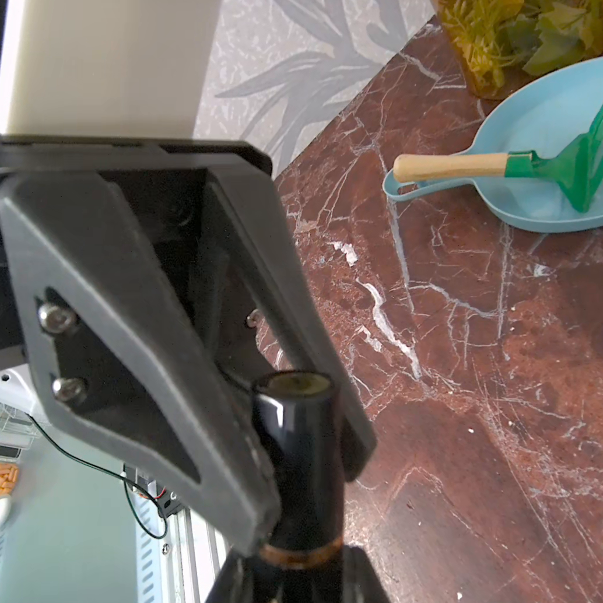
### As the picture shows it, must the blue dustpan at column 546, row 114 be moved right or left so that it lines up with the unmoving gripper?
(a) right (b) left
b

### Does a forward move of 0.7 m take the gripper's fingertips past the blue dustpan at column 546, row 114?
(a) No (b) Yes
b

